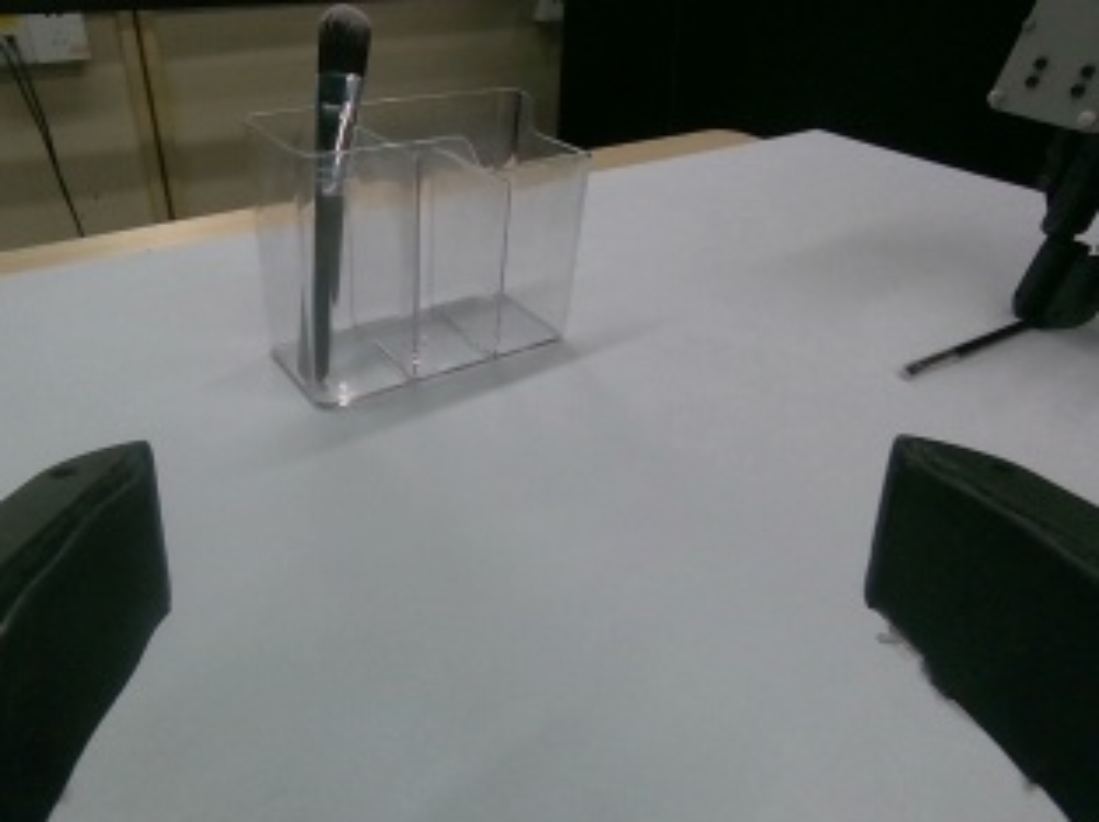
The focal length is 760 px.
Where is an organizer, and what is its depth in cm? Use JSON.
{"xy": [453, 225], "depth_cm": 28.5}
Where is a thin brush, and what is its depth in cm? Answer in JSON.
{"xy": [967, 348], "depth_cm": 35.9}
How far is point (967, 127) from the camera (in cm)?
102.6
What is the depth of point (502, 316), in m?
0.324
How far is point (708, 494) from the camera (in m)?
0.267
